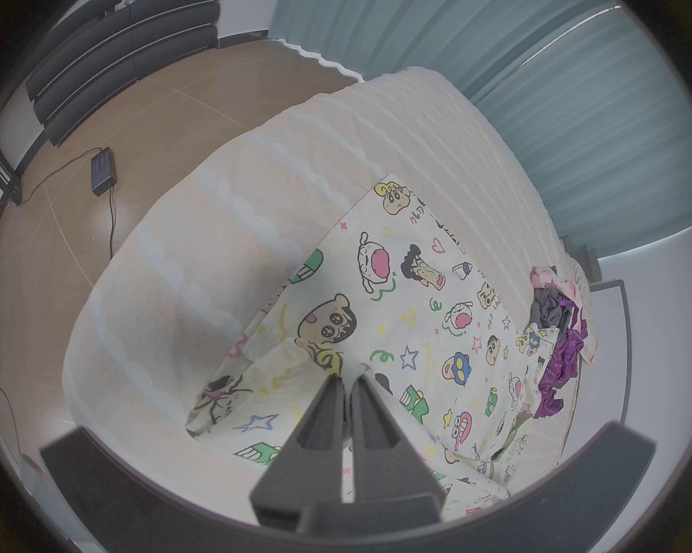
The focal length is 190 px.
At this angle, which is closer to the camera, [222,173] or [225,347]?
[225,347]

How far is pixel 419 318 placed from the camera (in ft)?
0.621

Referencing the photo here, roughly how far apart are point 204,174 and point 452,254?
0.972 ft

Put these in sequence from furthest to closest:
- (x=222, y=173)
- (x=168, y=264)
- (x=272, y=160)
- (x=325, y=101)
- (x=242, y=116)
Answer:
(x=242, y=116)
(x=325, y=101)
(x=272, y=160)
(x=222, y=173)
(x=168, y=264)

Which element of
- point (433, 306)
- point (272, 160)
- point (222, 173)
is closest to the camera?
point (222, 173)

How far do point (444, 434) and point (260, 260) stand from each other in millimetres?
257

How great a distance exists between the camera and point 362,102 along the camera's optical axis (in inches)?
10.08

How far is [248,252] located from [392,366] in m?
0.154

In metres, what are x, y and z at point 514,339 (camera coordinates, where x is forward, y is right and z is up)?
(0.267, 0.304, -0.114)

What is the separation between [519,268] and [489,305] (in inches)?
8.09

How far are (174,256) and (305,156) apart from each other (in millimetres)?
161

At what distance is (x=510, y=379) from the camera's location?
0.242 metres

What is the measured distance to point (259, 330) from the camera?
13.0 cm

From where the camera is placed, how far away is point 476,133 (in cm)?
45.7

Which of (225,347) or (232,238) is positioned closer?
(225,347)

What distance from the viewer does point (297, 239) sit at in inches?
6.39

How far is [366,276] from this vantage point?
17.5 cm

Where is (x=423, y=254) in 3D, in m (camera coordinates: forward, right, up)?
(0.214, 0.090, 0.026)

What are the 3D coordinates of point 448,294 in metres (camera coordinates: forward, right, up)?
(0.217, 0.125, -0.021)

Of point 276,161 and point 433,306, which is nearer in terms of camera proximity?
point 276,161

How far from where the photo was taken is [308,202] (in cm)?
17.4

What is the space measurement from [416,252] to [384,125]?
0.731 feet

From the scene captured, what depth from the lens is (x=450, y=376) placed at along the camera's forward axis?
190 mm
